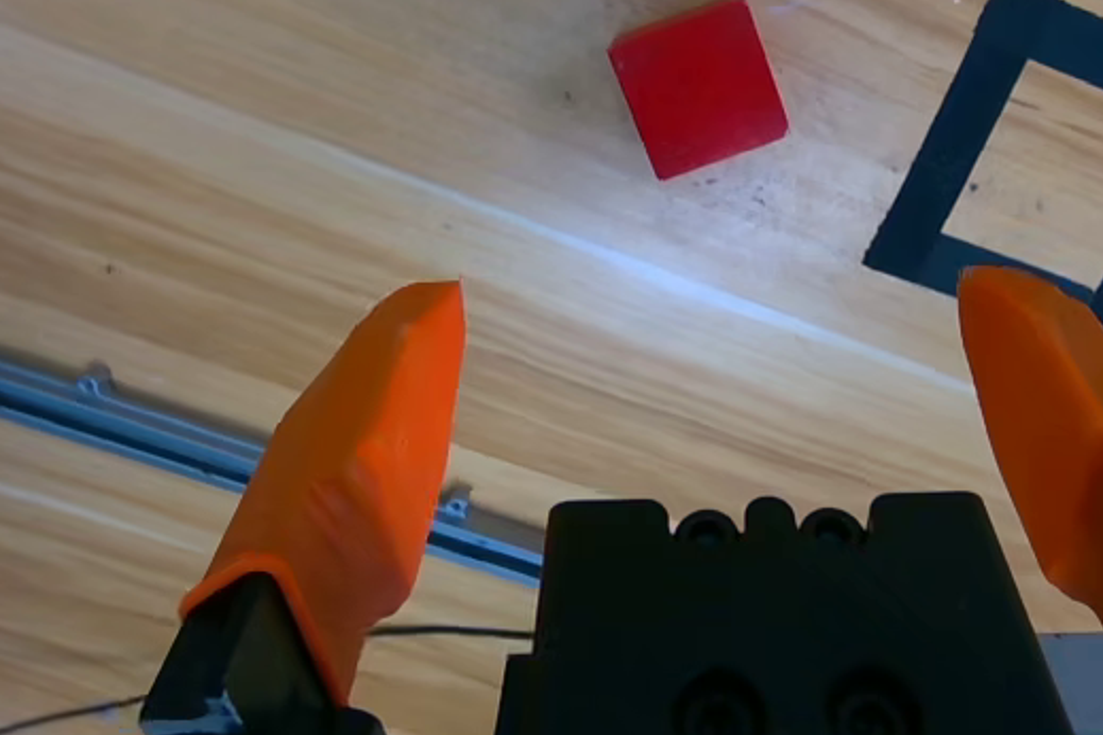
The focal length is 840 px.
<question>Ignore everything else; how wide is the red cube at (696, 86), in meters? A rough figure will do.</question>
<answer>0.04m</answer>
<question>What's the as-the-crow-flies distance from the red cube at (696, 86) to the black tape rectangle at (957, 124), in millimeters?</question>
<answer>98mm</answer>
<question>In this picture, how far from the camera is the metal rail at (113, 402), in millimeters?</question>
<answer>298mm</answer>
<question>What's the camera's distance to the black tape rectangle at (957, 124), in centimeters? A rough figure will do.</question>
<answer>27cm</answer>
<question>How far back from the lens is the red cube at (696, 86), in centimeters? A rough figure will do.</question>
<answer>23cm</answer>
